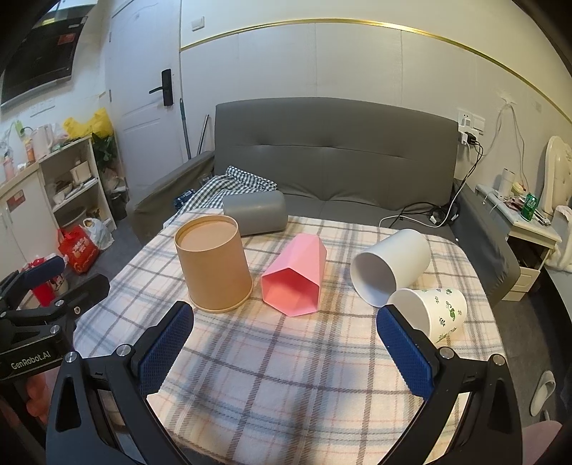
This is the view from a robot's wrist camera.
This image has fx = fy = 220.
Question: How long is the tan cup at column 213, row 263 in reality?
Answer: 117 millimeters

Question: Is the plaid tablecloth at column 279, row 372 nearer the camera than the leaf-printed paper cup at column 434, row 311, or is it the reverse?
Answer: the leaf-printed paper cup

Question: I need to know which is nearer the camera, the grey cup at column 256, row 213 or the grey sofa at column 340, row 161.
Answer: the grey cup

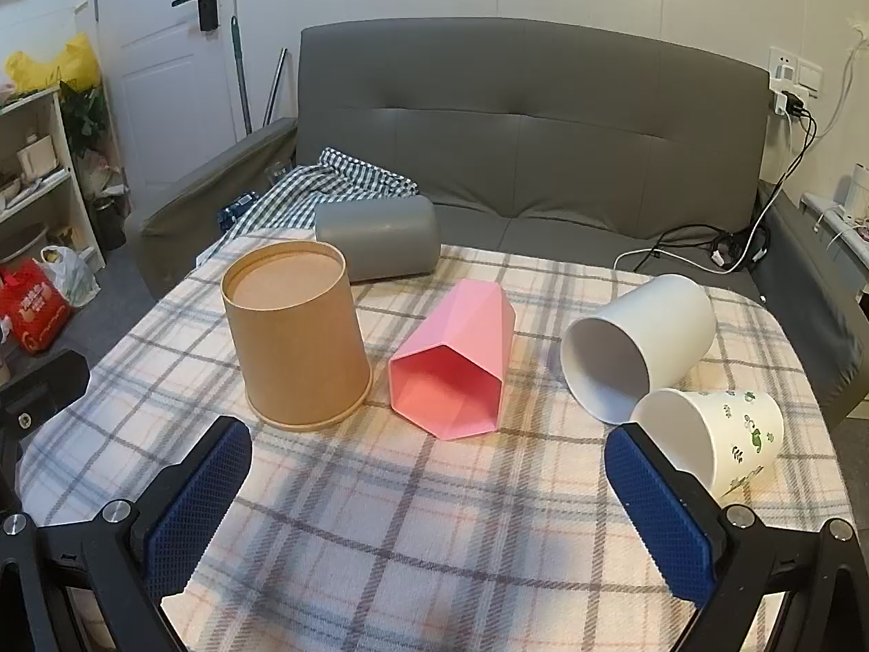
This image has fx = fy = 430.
Question: How long is the tan cardboard cup at column 296, row 336 in reality?
Answer: 118 millimeters

Question: Is the grey cup at column 379, row 240 nearer the camera than the tan cardboard cup at column 296, row 336, or is it the reverse?
Answer: the tan cardboard cup

